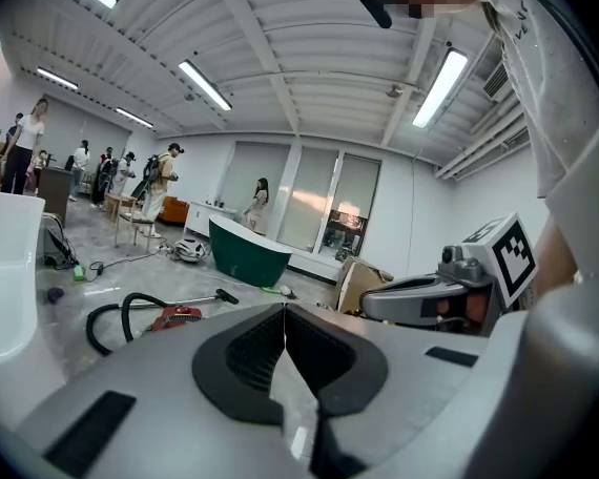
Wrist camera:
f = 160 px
Q1. Is the gap between the camera and the vacuum cleaner near (172,316) smaller than 30 cm? True or false?
A1. False.

Q2. The surface at (194,143) vs the surface at (338,291): how much deeper into the scene is the first?
A2. 169 cm.

Q3. What's the range from the camera to the surface at (369,142)?
A3. 257 cm.

Q4. Quick one: depth of the surface at (213,264)?
A4. 208 cm.

Q5. Checking: how far is the surface at (199,277) from my camera right now?
A5. 157 cm.

